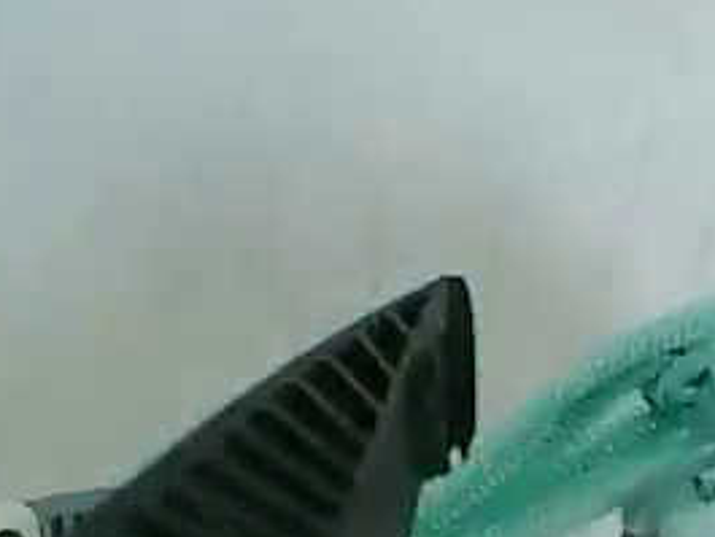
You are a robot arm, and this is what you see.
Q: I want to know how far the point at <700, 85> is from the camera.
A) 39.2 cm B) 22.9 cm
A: A
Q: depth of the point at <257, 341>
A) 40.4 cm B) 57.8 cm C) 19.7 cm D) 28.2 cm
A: A
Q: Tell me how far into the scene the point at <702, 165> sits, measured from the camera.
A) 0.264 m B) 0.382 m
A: B
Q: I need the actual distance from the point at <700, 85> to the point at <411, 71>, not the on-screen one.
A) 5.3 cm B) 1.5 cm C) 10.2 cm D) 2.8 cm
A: C
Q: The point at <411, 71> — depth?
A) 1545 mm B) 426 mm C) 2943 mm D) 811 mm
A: B
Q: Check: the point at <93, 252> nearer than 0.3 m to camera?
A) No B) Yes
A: A
